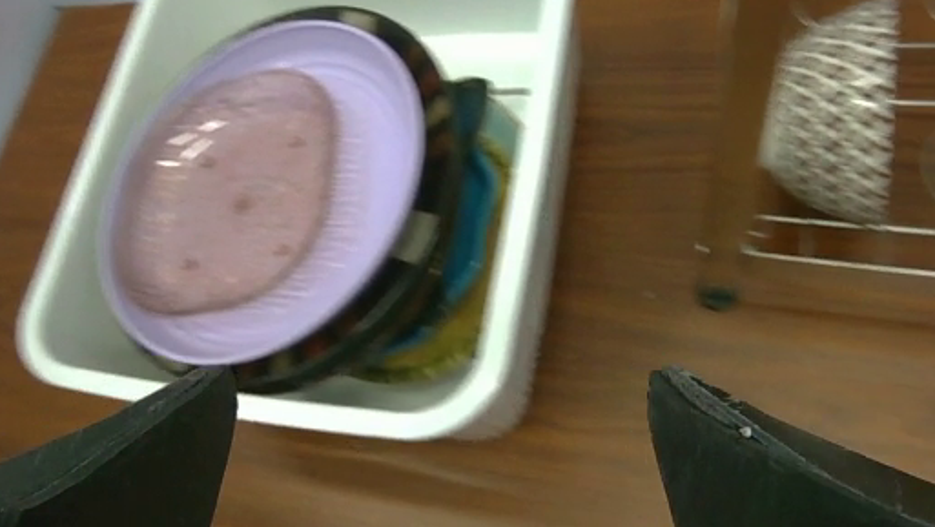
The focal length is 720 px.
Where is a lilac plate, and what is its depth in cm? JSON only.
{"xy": [369, 82], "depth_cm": 39.0}
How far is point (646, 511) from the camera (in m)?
0.419
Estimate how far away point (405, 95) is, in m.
0.359
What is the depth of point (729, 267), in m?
0.398
